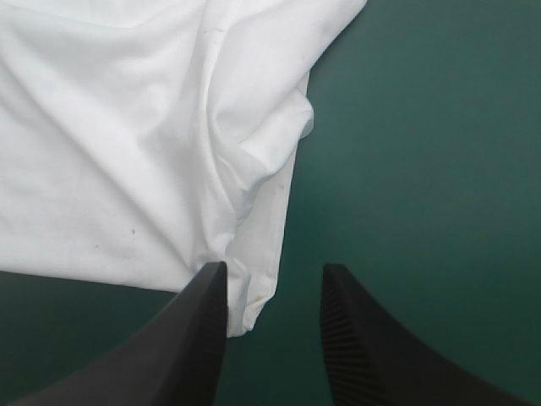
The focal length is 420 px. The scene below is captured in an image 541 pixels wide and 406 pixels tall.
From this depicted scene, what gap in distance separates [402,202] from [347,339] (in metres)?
0.192

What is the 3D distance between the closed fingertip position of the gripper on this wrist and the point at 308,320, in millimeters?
161

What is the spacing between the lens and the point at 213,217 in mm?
229

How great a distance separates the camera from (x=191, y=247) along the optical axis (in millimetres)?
256

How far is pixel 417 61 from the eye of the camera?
10.42 inches

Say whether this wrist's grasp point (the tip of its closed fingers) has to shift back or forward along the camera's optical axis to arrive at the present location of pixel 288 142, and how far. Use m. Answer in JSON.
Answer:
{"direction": "forward", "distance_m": 0.124}

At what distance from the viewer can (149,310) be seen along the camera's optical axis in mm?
272

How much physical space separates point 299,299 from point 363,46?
166mm

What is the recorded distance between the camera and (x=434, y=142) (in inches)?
10.49

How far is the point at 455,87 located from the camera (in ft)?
0.870

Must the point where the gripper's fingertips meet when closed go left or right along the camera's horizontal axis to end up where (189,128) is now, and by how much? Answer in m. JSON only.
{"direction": "left", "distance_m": 0.051}

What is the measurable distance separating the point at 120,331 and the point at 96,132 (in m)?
0.128

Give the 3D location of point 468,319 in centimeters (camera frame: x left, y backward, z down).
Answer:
(-12.7, -27.0, 8.7)

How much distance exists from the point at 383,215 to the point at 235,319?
0.373ft

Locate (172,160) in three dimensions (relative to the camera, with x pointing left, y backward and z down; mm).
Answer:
(61, -261, -15)

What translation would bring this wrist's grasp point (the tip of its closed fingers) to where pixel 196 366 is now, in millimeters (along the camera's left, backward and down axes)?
(16, 41, 3)

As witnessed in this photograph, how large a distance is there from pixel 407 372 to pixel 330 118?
0.210 meters

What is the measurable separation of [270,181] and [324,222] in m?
0.043

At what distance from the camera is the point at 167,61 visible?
0.260 m

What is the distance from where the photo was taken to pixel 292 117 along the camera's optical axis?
9.82 inches

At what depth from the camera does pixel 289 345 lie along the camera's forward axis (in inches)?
10.69

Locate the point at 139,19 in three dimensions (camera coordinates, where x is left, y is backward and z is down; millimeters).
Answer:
(80, -261, -102)
